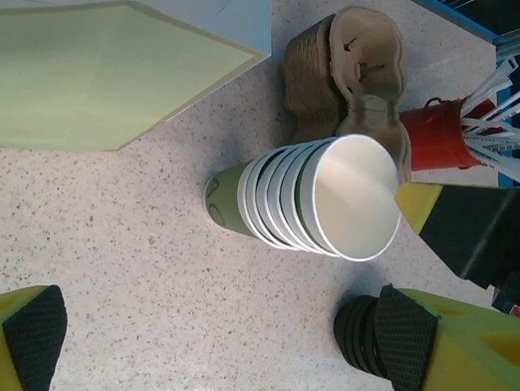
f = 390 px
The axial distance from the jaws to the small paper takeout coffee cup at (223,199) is 9.9 inches.
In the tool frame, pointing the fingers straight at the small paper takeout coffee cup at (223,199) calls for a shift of 0.1 inches to the right and 5.1 inches down.
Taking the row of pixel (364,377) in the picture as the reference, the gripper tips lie above it.
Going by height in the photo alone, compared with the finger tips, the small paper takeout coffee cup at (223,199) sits higher.
